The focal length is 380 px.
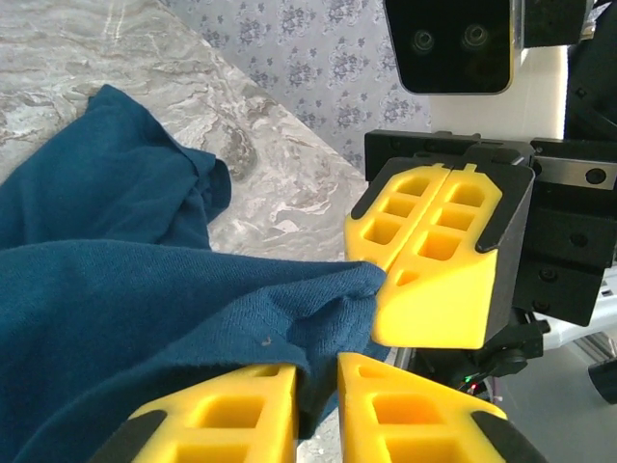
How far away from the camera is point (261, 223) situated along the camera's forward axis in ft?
1.51

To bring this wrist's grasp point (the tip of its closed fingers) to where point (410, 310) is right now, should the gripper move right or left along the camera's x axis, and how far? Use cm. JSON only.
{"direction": "right", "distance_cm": 2.6}

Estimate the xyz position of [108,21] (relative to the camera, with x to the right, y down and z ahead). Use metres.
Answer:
(-0.285, -0.293, 0.520)

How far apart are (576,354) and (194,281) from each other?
2.743 feet

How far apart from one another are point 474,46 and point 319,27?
22.38 inches

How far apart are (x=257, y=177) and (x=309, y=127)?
0.859ft

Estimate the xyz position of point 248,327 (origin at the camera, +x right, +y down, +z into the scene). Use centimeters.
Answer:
(-1.5, 2.2, 8.8)

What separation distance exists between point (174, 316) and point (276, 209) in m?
0.38

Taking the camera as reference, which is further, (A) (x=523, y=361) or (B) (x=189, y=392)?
(A) (x=523, y=361)

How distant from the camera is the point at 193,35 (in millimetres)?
617

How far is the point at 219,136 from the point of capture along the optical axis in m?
0.51

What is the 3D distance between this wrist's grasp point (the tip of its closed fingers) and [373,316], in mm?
21

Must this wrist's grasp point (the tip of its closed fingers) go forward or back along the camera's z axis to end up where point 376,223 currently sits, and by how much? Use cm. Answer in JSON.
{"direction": "forward", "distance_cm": 3.4}

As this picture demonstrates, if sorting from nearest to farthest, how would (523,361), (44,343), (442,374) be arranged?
(44,343)
(523,361)
(442,374)

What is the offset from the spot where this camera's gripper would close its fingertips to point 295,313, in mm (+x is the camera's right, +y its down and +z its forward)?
(-6, -15, 2)

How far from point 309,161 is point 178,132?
0.669 ft

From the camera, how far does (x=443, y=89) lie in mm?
142

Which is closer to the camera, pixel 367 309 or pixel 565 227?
pixel 367 309

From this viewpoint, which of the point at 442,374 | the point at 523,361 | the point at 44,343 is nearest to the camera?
the point at 44,343

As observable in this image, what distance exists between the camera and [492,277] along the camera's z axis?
106 millimetres

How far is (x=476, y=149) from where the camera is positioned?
0.449ft

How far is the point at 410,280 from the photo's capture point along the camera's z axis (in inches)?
4.29

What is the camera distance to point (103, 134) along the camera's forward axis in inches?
14.76

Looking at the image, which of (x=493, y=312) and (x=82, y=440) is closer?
(x=82, y=440)

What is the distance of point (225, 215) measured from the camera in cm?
43.7

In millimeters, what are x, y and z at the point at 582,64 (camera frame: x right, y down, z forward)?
(125, -78, 173)

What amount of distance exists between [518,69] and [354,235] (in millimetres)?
83
